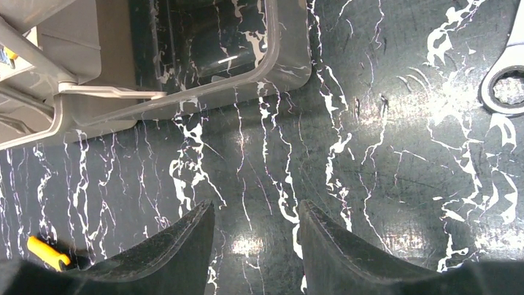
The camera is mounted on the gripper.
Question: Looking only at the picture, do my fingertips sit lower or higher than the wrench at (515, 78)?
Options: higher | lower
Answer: lower

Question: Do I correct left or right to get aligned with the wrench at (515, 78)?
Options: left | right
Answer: right

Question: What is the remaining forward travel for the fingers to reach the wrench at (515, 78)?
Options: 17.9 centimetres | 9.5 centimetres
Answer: 9.5 centimetres

